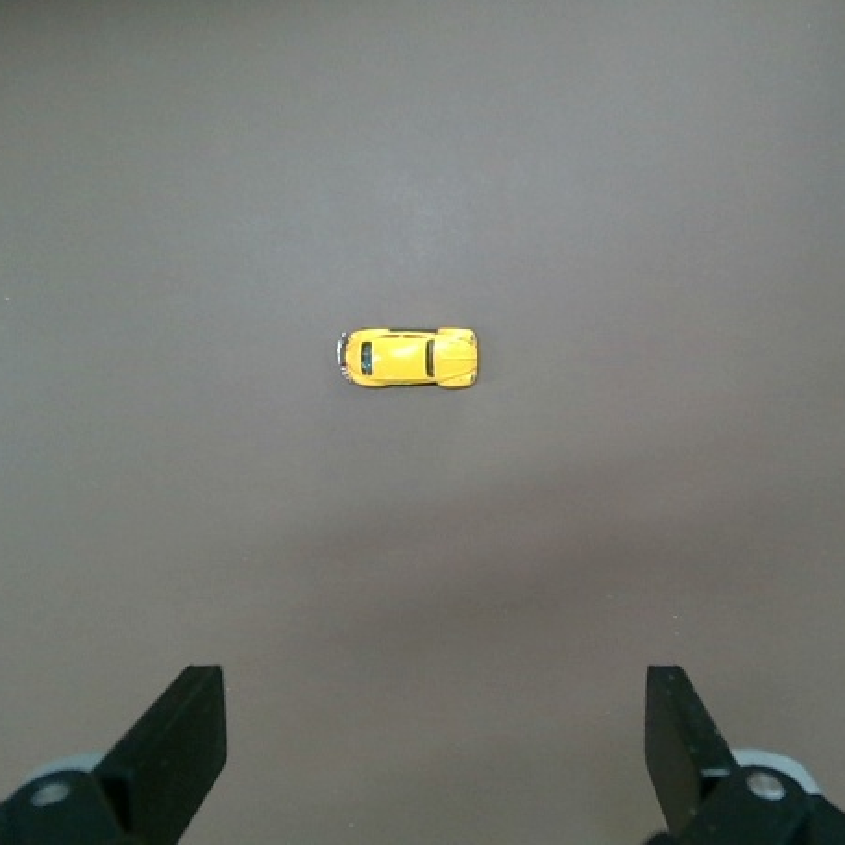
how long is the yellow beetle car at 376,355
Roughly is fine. 12 centimeters
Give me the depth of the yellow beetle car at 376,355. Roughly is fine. 57 centimeters
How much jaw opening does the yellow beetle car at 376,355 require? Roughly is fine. 4 centimeters
